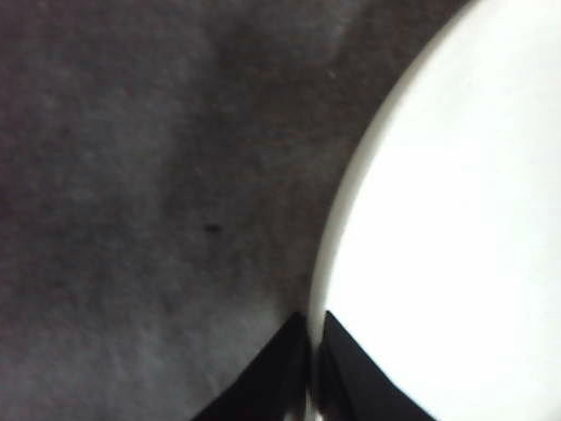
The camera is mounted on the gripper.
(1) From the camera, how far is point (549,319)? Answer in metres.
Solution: 0.184
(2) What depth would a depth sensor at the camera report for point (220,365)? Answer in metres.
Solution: 0.138
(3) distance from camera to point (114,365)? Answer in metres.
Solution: 0.126
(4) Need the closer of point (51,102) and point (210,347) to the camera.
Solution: point (51,102)
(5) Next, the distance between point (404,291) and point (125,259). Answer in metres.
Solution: 0.082
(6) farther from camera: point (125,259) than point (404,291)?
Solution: No.
